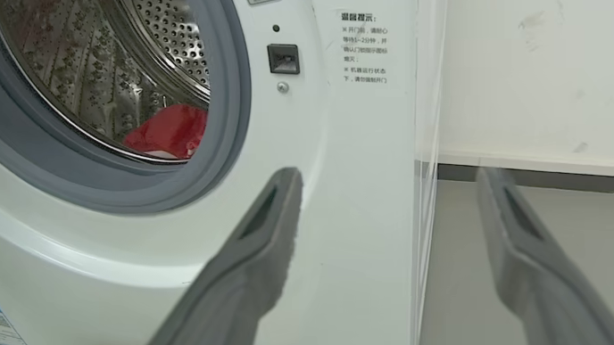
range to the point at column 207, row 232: 18.3 in
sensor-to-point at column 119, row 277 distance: 20.6 in
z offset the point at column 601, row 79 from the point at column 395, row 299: 14.6 in
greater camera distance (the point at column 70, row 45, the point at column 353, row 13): the point at column 70, row 45
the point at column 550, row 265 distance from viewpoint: 2.9 in
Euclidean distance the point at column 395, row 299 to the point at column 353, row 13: 10.3 in
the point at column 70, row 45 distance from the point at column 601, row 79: 37.2 in
